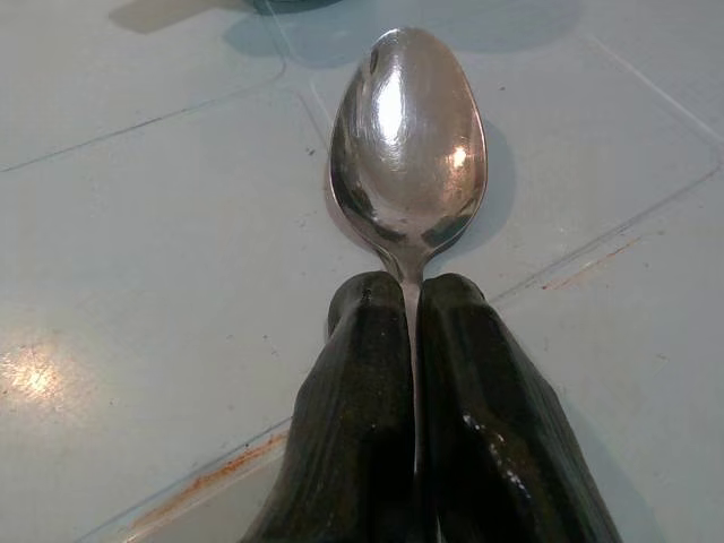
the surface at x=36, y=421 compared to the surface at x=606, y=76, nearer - The surface at x=36, y=421
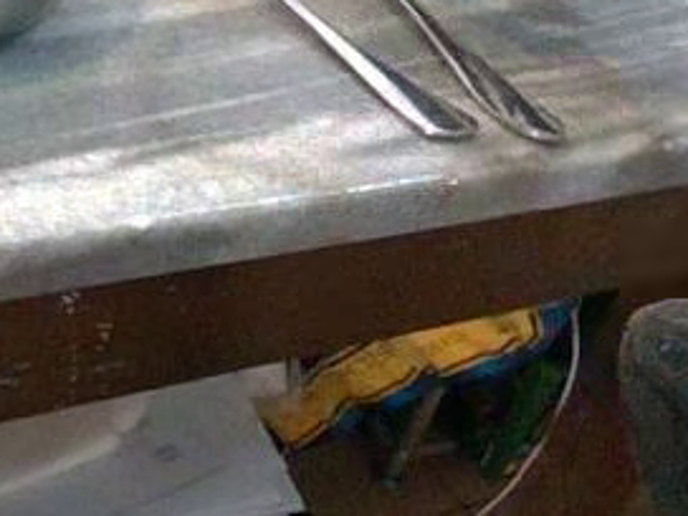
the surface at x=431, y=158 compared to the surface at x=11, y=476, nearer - The surface at x=431, y=158
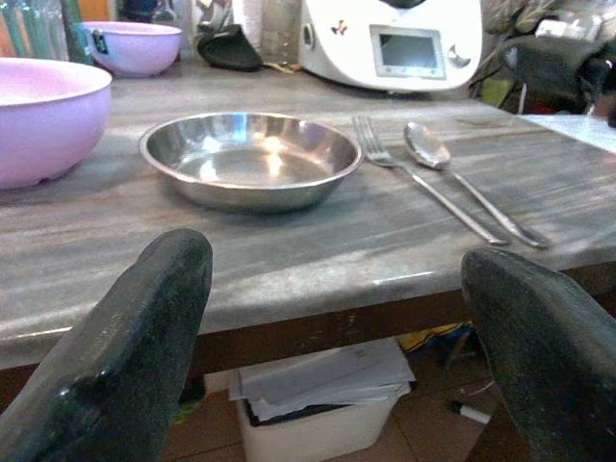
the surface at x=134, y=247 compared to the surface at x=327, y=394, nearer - The surface at x=134, y=247
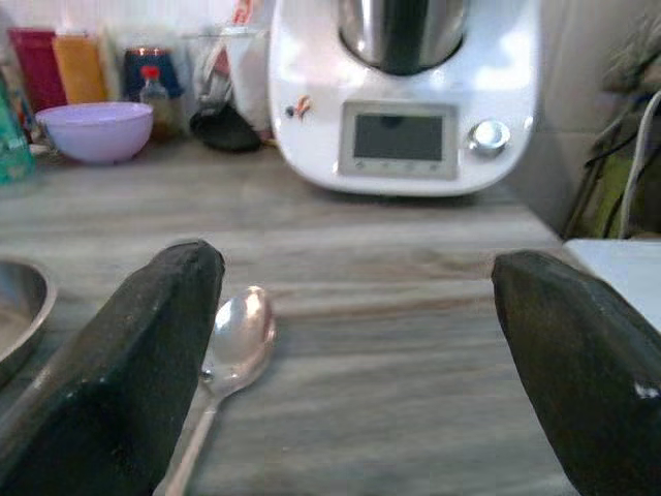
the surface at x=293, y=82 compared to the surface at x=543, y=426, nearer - The surface at x=543, y=426
